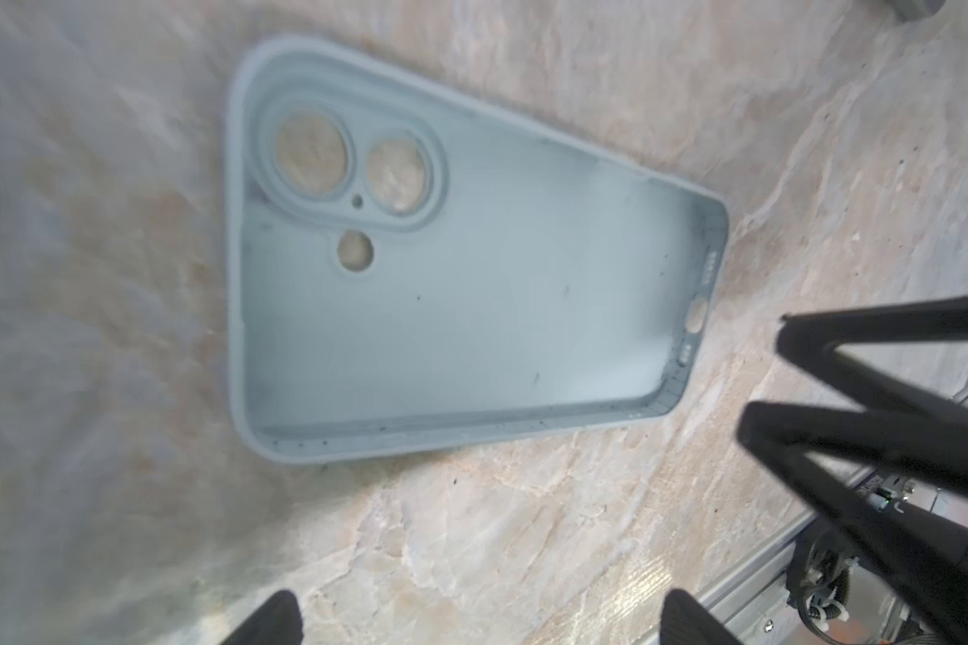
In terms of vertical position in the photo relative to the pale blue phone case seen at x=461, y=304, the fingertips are further down.
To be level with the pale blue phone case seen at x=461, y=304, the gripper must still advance 44 millimetres.
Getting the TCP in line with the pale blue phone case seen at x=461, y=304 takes 3 millimetres to the left and 55 millimetres up.
